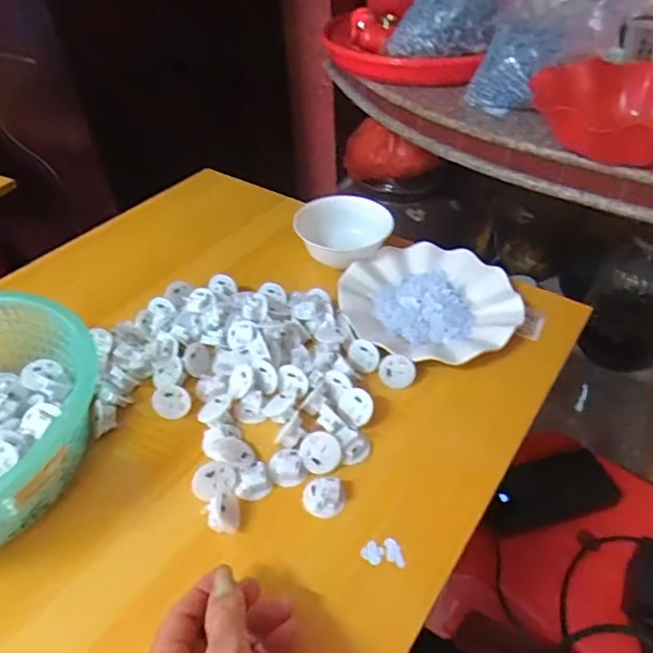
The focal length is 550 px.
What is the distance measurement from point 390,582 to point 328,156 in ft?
3.72

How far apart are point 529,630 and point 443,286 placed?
0.38 m

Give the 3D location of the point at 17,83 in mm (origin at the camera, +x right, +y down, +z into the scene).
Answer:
(-477, -375, 832)

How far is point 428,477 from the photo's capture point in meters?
0.46

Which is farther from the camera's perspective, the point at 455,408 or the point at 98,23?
the point at 98,23

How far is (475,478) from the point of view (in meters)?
0.47

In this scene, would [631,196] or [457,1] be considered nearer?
[631,196]

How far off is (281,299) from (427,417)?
202 millimetres

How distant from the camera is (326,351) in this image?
53.3 centimetres

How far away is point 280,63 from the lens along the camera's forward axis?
3.693ft

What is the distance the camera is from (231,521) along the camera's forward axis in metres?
0.42

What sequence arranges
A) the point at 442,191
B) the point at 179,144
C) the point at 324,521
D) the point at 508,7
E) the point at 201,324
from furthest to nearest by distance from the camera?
1. the point at 179,144
2. the point at 442,191
3. the point at 508,7
4. the point at 201,324
5. the point at 324,521

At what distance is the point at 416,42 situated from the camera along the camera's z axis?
81.6 centimetres

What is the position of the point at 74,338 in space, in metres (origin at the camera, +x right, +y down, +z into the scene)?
(-0.210, 0.009, 0.464)

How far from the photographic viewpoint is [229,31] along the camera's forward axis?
1081 millimetres

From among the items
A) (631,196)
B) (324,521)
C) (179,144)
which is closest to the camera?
(324,521)

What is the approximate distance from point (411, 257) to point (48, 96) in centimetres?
61.8

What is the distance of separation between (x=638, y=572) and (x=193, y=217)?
713 millimetres

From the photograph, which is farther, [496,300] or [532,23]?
[532,23]

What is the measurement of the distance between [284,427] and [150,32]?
1051mm

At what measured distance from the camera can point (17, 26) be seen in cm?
75.9

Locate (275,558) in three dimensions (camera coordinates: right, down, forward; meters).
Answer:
(-0.037, 0.168, 0.409)

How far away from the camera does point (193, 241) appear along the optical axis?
0.83m
